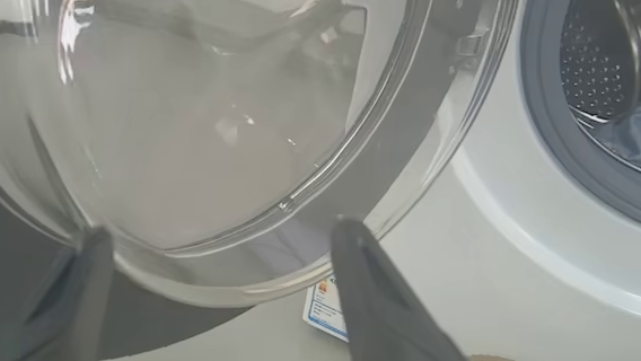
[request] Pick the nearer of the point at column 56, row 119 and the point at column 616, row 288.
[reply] The point at column 56, row 119
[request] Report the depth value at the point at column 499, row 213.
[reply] 53.0 cm
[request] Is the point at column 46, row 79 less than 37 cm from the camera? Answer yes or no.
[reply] Yes
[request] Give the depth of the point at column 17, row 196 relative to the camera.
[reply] 22.1 cm
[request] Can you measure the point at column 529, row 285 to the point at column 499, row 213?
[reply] 7.3 cm
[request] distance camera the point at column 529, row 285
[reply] 54.2 cm
